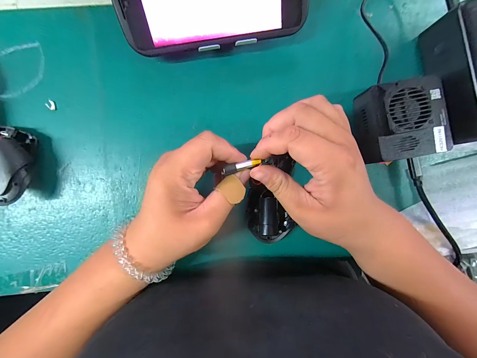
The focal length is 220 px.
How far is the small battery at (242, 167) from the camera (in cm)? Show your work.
Edges: (221, 172), (261, 160)
Physical size ≈ 3.3 cm
Size in pixels = √((261 - 221)² + (172 - 160)²) = 42 px
Distance = focal length × physical size / size in pixels = 220 × 3.3 / 42 = 17.3 cm
